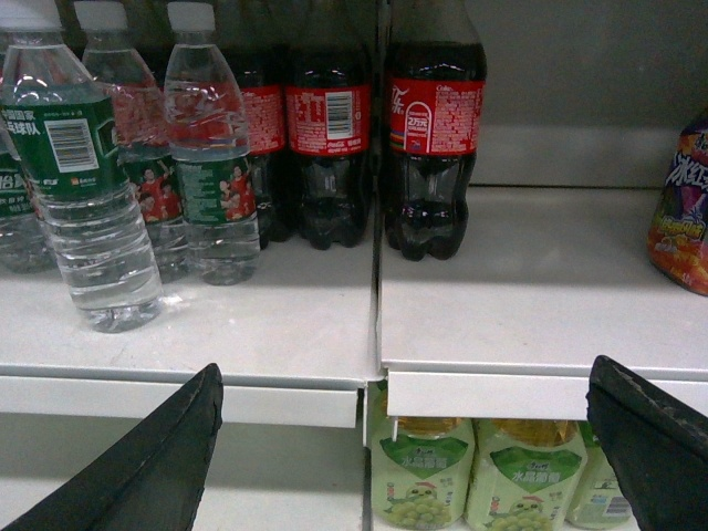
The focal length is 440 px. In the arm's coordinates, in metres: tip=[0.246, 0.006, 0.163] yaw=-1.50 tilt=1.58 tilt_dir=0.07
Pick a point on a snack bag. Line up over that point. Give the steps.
Snack bag: at (680, 221)
Where the gripper would land: below the picture
Offset right in the picture: about 0.261 m
Offset up in the picture: about 0.279 m
Picture right, in the arm's axes = (cos(yaw), sin(yaw)) = (cos(-1.50), sin(-1.50)) = (0.071, -0.997)
Picture up, in the arm's axes = (-sin(yaw), cos(yaw)) = (0.997, 0.071)
Move = offset right * picture right + offset up * picture up = 0.261 * (0.071, -0.997) + 0.279 * (0.997, 0.071) = (0.297, -0.240) m
Target = tip + move = (0.246, 0.006) + (0.297, -0.240) = (0.543, -0.234) m
Length of the move = sqrt(0.297^2 + (-0.240)^2) = 0.382 m
Lined up to begin with (within 0.02 m)? 0.382 >= 0.02, so no
